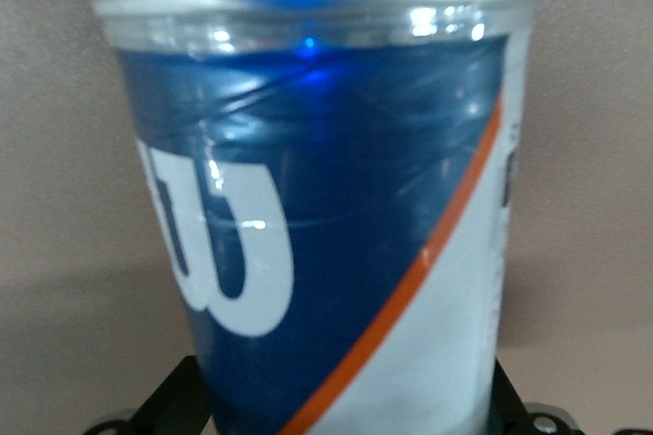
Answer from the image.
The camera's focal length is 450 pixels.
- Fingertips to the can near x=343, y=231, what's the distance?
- 97 millimetres
